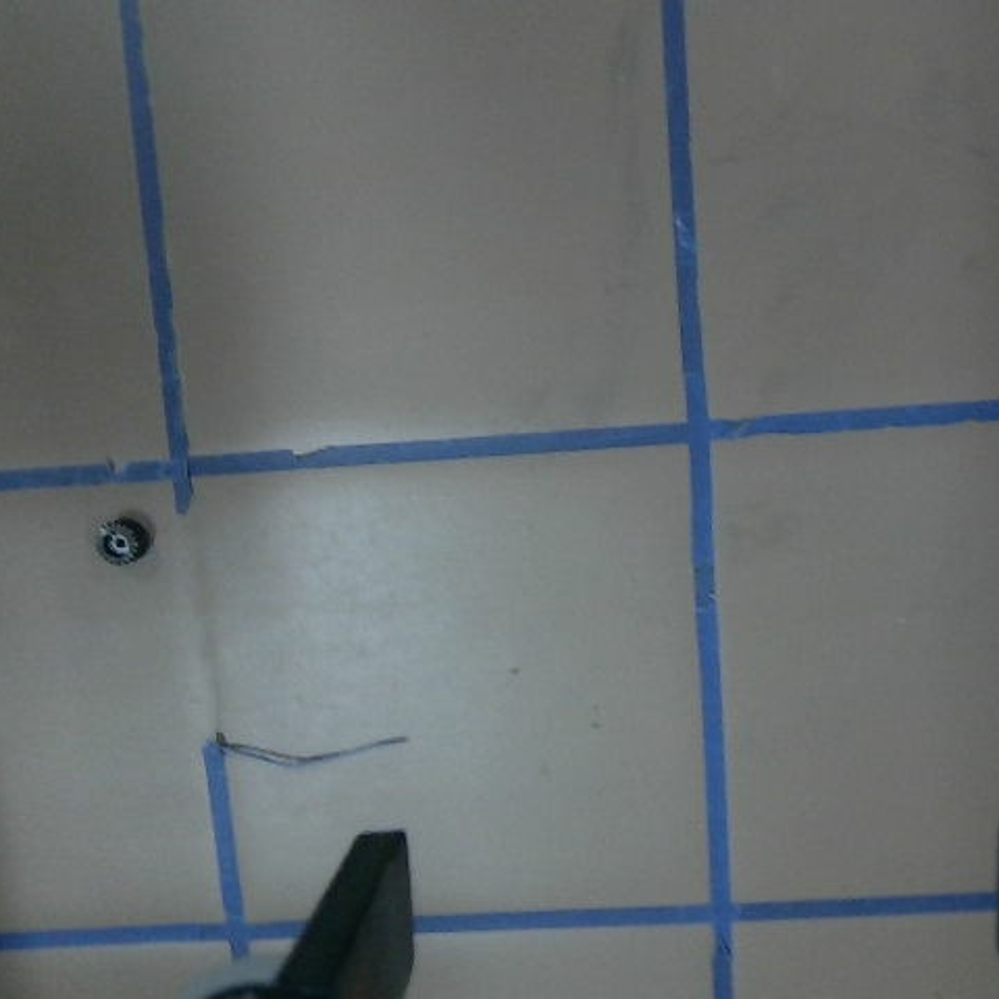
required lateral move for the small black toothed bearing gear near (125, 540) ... Left
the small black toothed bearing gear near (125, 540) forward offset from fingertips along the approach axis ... 0.305m
